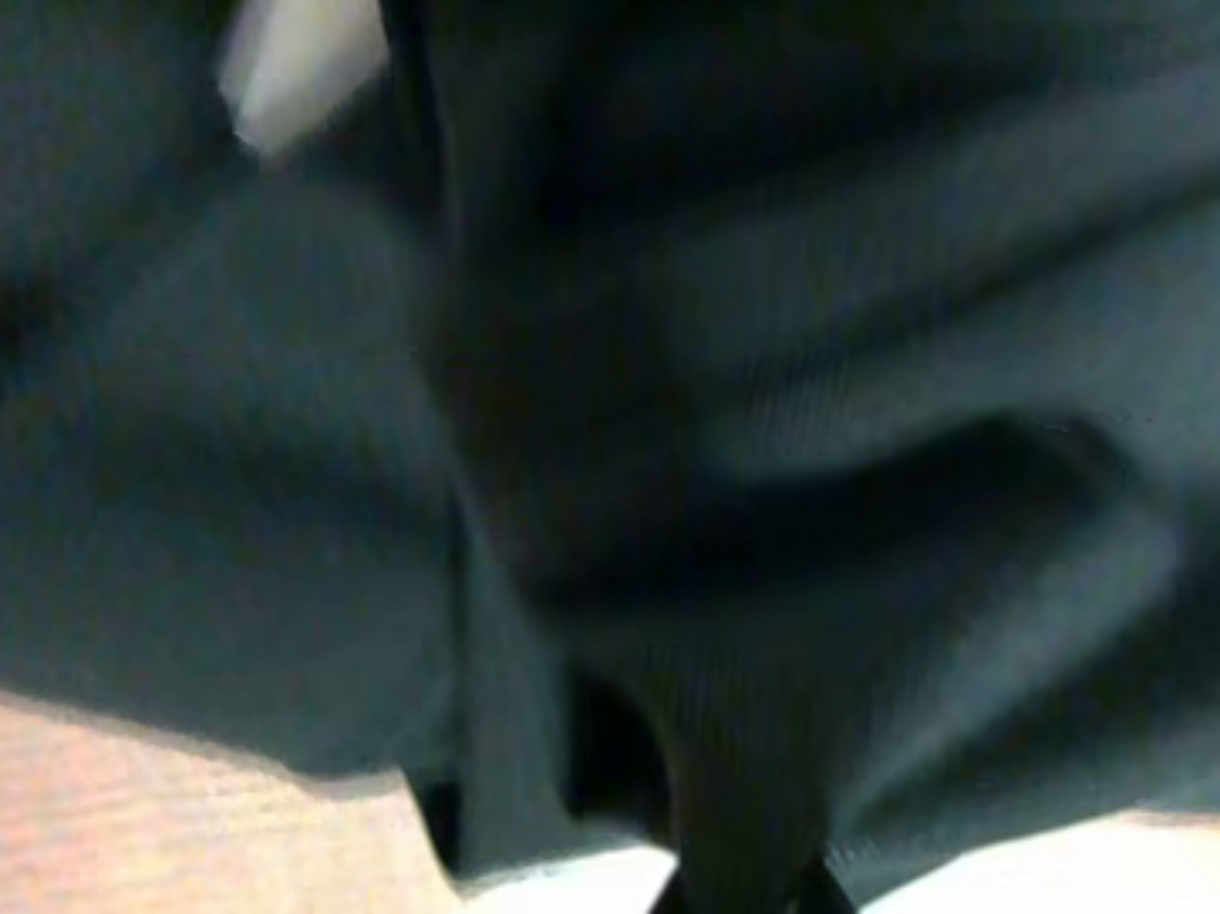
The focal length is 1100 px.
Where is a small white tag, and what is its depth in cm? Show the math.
Position in the image: (308, 38)
Edges: (230, 35), (382, 35)
Apparent size = 382 − 230 = 152 px
Physical size ≈ 1.7 cm
Depth = focal length × physical size ÷ apparent size = 1100 × 1.7 ÷ 152 = 12.3 cm
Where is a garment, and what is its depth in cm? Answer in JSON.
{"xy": [982, 382], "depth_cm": 16.2}
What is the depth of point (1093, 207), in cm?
15.3
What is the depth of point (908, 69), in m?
0.140
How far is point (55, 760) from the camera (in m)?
0.162
